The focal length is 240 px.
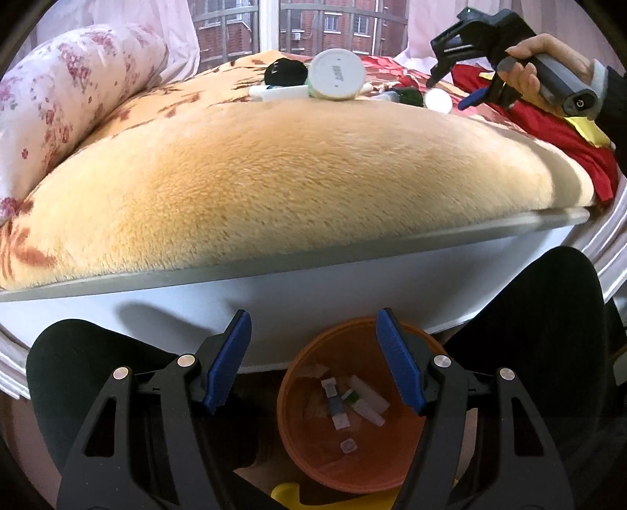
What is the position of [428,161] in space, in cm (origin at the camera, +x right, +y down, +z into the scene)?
(7.0, -5.8, 12.8)

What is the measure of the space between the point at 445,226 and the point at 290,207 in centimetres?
11.2

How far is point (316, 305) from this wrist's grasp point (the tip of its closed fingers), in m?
0.133

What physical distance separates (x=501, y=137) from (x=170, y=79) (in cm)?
73.7

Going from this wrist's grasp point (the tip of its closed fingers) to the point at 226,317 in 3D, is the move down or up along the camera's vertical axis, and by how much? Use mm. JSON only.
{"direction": "down", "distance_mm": 34}

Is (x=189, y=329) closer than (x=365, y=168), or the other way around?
(x=365, y=168)

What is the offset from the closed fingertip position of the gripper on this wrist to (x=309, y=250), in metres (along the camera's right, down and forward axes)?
(-0.003, -0.037, 0.013)

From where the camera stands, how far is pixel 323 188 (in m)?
0.121

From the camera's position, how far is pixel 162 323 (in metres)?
0.238

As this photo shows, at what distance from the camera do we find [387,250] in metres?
0.166

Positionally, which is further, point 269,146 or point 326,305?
point 326,305

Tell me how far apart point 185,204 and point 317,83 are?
5.34 inches

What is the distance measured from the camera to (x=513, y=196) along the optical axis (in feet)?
0.475

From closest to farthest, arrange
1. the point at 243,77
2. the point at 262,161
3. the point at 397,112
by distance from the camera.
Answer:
the point at 262,161 → the point at 397,112 → the point at 243,77

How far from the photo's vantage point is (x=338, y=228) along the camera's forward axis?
133 millimetres

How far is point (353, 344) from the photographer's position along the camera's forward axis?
357 mm

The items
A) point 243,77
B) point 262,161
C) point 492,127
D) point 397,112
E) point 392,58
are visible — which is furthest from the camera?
point 392,58

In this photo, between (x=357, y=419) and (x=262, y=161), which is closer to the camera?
(x=262, y=161)

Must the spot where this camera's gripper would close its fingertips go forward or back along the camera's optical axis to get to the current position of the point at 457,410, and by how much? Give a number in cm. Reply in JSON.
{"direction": "back", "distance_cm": 8.2}

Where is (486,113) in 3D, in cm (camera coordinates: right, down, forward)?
(39.2, -32.5, 37.7)

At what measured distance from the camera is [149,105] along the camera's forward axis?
0.881ft

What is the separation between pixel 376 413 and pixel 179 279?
1.495 ft

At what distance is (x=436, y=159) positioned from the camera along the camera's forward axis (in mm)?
129

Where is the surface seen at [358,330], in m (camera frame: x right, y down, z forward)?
(0.061, 0.105, 0.324)

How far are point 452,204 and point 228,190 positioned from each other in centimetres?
13.8

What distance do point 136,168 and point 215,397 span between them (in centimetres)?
13.3

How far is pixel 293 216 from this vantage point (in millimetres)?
123
